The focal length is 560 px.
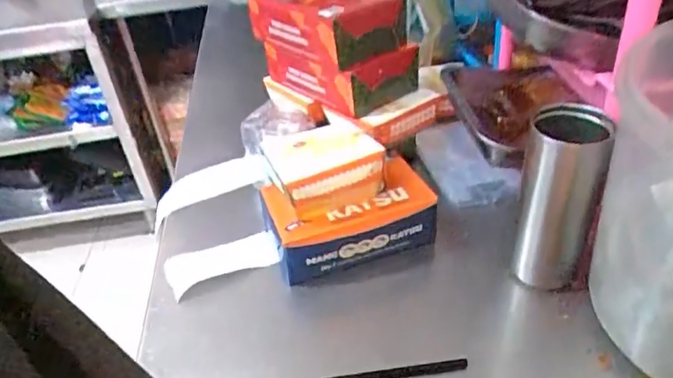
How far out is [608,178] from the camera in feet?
1.549

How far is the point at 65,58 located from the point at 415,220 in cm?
139.3

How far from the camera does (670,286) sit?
0.408 meters

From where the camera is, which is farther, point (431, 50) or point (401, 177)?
point (431, 50)

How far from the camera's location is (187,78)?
1.649 metres

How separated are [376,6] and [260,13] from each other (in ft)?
0.498

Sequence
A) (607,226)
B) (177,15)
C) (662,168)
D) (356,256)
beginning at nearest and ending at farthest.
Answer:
(662,168) → (607,226) → (356,256) → (177,15)

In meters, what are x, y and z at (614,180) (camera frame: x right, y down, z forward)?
(0.231, -0.007, 0.462)

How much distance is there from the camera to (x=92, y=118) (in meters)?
1.664

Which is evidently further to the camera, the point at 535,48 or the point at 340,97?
the point at 340,97

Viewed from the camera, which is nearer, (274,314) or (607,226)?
(607,226)

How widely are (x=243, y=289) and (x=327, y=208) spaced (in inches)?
5.05

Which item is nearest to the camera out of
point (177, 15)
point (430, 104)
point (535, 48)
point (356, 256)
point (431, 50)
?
point (535, 48)

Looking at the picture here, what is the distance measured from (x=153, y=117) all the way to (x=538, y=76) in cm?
127.7

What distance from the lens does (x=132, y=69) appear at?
1.600 metres

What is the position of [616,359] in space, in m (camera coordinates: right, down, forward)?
(0.259, 0.158, 0.516)

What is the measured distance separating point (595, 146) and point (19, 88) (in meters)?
1.753

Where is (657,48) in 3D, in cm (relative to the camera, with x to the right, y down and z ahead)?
(27.1, -11.9, 46.9)

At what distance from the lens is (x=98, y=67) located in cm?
158.2

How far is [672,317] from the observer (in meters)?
0.417

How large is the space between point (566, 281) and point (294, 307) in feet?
0.933

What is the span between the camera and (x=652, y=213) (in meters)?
0.413

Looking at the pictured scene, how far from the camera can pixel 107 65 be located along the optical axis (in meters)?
1.577
